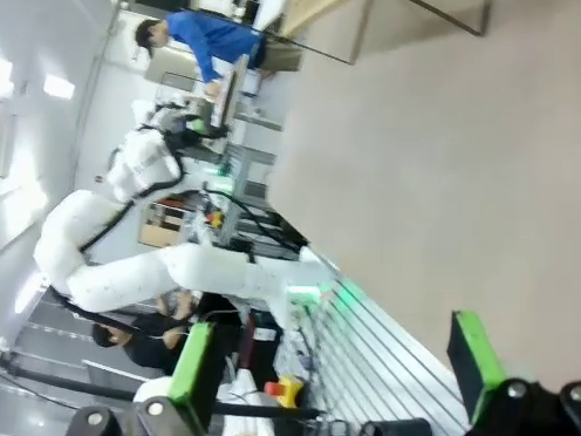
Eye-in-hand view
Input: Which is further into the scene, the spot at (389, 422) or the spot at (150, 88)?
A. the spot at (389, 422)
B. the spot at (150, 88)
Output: B
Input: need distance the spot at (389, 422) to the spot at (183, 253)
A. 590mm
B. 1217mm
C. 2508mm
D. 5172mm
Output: A
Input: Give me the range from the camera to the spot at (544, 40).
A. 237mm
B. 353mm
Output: B
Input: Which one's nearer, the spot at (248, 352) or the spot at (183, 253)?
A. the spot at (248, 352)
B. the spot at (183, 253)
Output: B
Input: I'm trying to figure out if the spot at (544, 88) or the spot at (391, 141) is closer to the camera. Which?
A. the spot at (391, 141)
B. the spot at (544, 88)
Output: B
